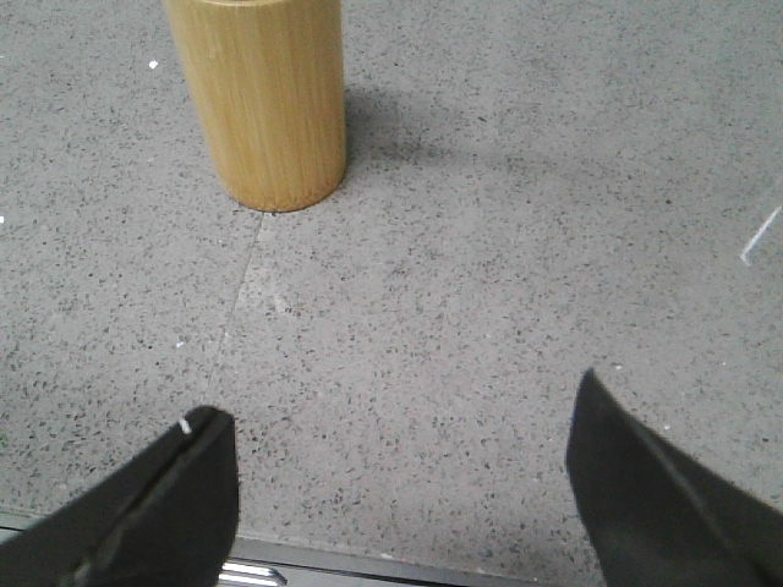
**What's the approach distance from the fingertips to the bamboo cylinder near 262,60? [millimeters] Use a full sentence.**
Measured along the approach axis, the fingertips are short of the bamboo cylinder near 262,60 by 187 millimeters.

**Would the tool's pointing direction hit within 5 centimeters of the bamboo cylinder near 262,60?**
No

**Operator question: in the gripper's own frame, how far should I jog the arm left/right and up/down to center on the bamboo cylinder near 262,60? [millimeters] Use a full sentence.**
To center the bamboo cylinder near 262,60 on the tool axis, the gripper moves 60 millimeters to the left and 68 millimeters up.

